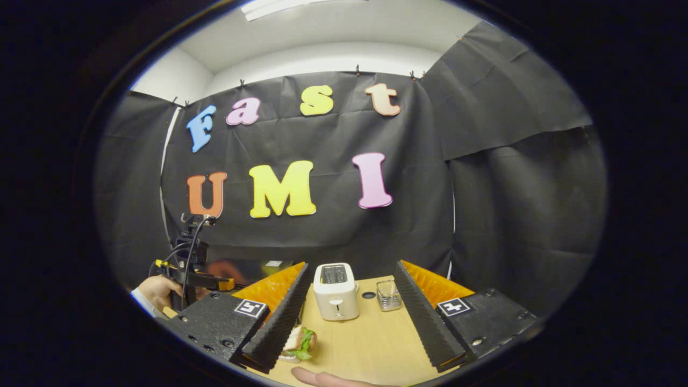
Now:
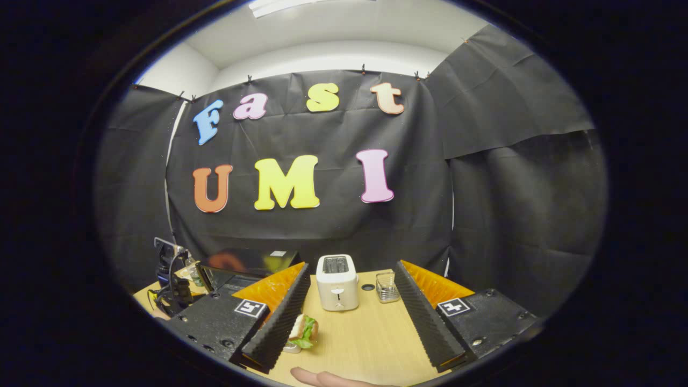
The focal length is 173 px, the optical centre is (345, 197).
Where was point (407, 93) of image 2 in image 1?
[403, 94]
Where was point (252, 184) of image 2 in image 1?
[247, 192]
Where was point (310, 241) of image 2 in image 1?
[308, 249]
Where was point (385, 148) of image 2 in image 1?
[382, 151]
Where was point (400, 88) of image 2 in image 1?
[396, 88]
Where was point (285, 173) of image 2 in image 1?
[279, 179]
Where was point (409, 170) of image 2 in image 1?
[408, 173]
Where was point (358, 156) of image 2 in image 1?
[354, 160]
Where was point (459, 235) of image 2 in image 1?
[461, 238]
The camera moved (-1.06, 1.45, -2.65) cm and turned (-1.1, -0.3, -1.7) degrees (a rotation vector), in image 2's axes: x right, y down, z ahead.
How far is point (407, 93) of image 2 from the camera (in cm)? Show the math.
Match in image 1: (403, 94)
Lens distortion: too large to triangulate
Depth ~ 86.9 cm
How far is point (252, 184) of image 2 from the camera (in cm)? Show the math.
Match in image 1: (247, 192)
Lens distortion: too large to triangulate
Depth ~ 83.1 cm
